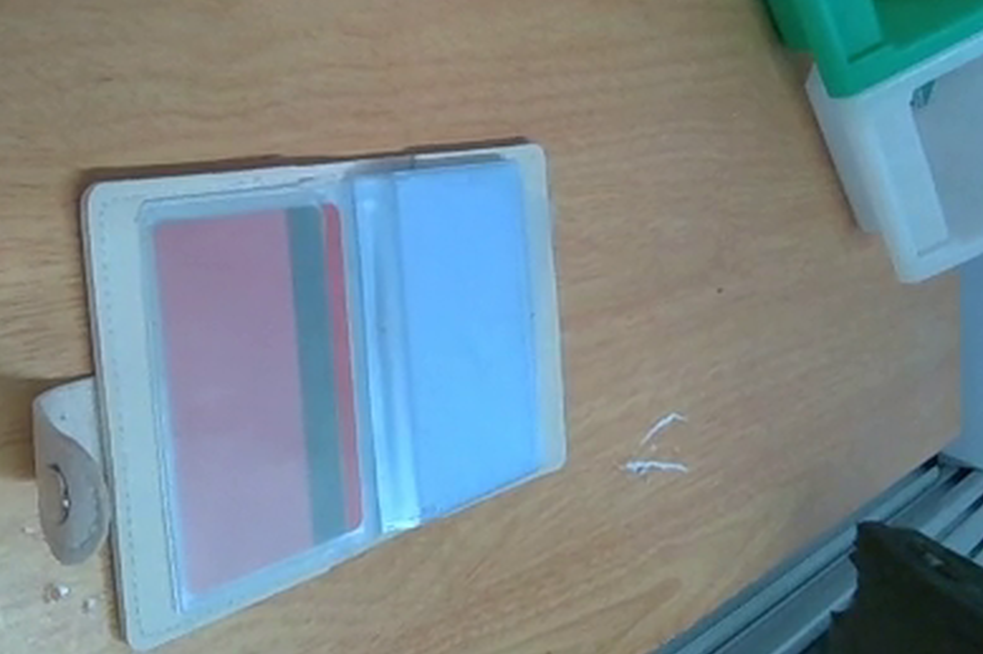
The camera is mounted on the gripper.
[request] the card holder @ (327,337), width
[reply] The card holder @ (327,337): about 4.0 inches.
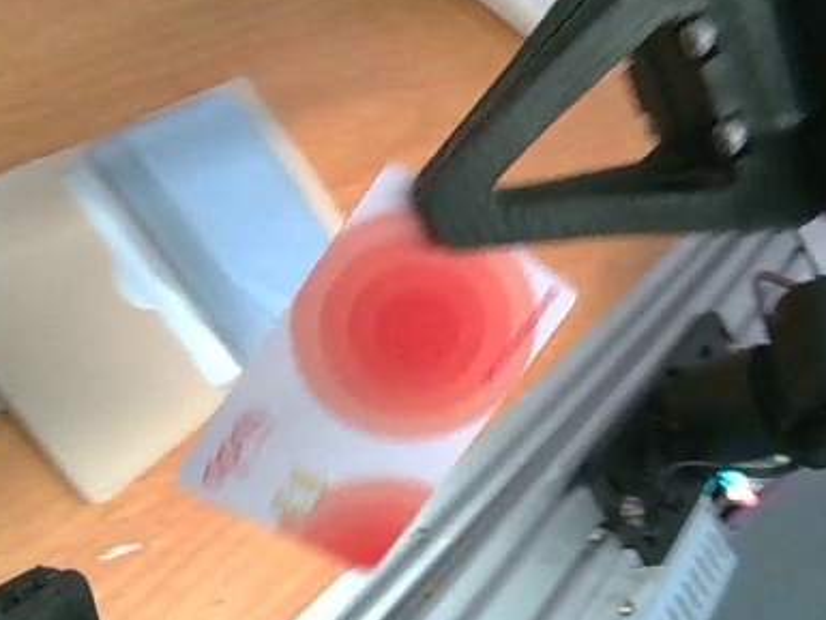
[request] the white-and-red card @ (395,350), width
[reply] The white-and-red card @ (395,350): about 1.9 inches.
